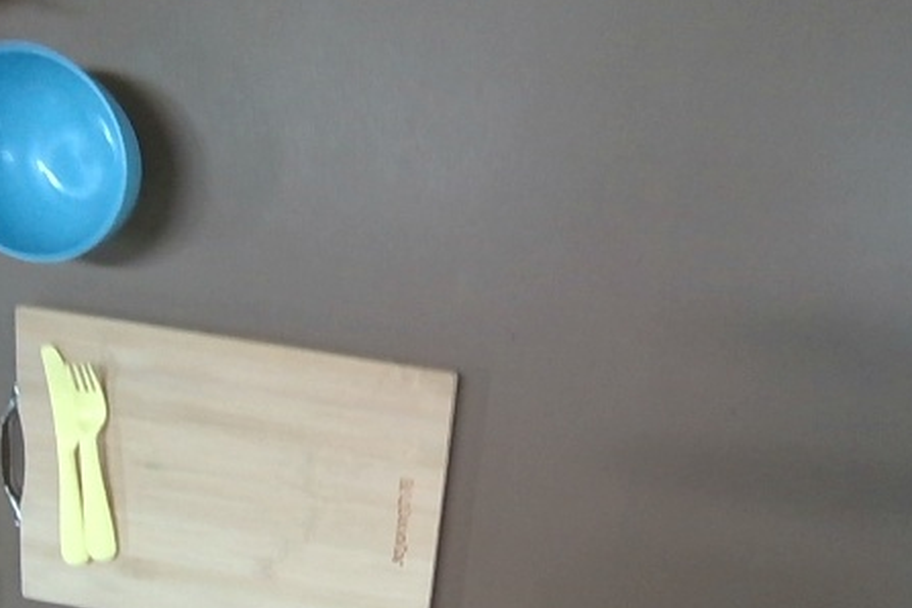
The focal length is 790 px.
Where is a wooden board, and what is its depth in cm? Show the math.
Position in the image: (274, 470)
Edge pixels: (25, 456), (439, 520)
Span in the image = √((439 − 25)² + (520 − 456)²) = 419 px
Real span ≈ 32.6 cm
Depth = focal length × real span ÷ span in the image = 790 × 32.6 ÷ 419 = 61.5 cm
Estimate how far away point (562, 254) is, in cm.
55.3
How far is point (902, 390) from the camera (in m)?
0.558
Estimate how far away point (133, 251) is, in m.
0.574
